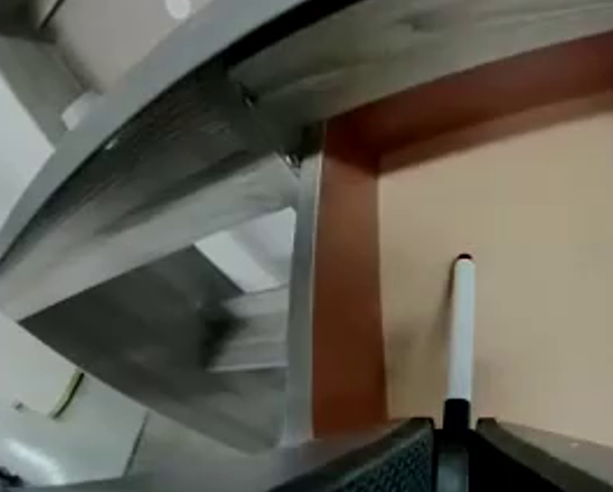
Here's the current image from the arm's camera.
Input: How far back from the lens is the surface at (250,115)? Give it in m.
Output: 0.149 m
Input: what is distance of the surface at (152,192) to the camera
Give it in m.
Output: 0.196 m
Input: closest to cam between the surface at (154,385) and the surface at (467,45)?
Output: the surface at (467,45)
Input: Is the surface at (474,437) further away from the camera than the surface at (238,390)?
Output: nope
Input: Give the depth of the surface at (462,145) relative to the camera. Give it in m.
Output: 0.178 m
